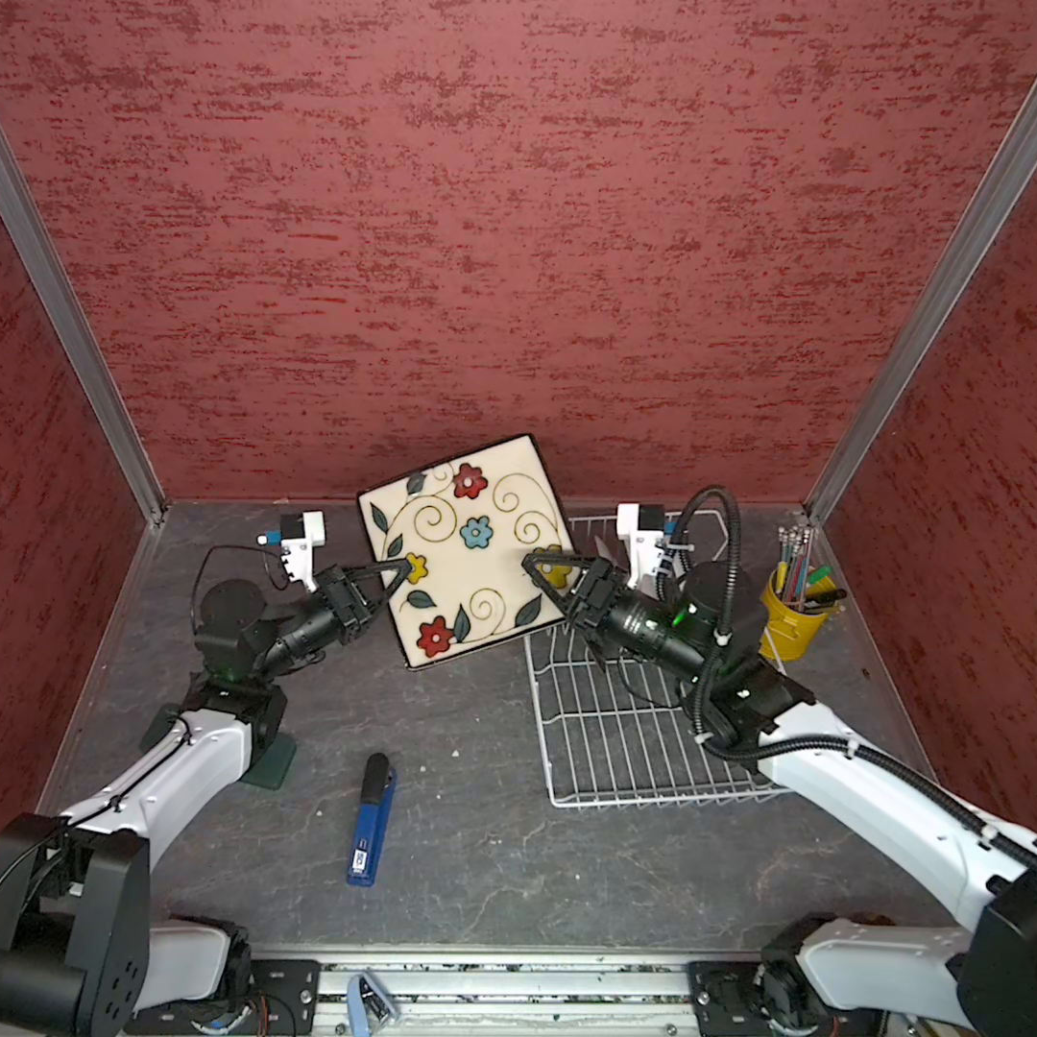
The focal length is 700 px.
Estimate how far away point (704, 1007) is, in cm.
74.4
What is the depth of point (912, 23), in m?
0.743
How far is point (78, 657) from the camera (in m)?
1.041
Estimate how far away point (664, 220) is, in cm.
89.1
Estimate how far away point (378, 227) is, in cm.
89.6
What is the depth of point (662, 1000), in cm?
76.5
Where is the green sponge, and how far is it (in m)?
(273, 778), 0.905 m
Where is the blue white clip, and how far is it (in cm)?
(370, 1005), 73.0 cm
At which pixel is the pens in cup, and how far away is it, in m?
(801, 584), 0.999 m
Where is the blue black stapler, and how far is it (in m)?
(376, 795), 0.855 m
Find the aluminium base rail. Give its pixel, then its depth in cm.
(376, 1023), 73.2 cm
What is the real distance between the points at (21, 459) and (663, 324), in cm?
90.3
